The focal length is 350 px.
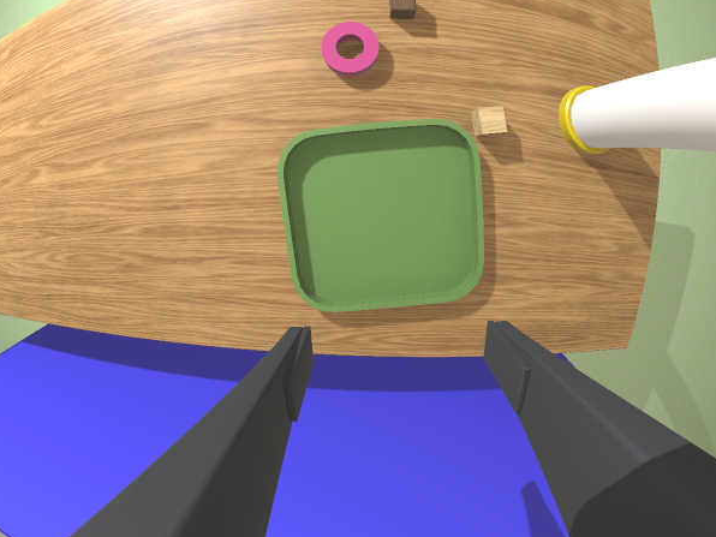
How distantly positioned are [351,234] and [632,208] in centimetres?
40.6

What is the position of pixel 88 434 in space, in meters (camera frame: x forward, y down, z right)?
(0.396, 0.257, -0.422)

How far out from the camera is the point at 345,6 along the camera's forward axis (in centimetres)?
34.6

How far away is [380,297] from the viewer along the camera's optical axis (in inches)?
17.29

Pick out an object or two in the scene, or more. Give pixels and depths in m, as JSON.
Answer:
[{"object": "block", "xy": [403, 4], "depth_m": 0.320}, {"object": "cube", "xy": [489, 120], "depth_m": 0.352}, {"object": "tray", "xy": [382, 214], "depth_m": 0.413}]

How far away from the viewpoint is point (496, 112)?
34.9 centimetres

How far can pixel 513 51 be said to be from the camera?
35.2 cm

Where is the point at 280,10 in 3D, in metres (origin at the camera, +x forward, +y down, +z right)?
(0.349, -0.319, -0.096)

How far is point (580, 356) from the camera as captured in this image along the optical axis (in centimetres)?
123.0

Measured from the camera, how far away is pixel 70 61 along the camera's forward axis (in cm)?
35.8

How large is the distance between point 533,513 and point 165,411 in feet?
1.830

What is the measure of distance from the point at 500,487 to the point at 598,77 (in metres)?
0.556

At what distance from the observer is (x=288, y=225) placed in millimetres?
399

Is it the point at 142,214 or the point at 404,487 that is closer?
the point at 404,487

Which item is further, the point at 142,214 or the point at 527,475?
the point at 142,214

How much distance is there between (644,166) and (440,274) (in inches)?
13.88

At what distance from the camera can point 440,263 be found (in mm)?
426

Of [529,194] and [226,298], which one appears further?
[226,298]
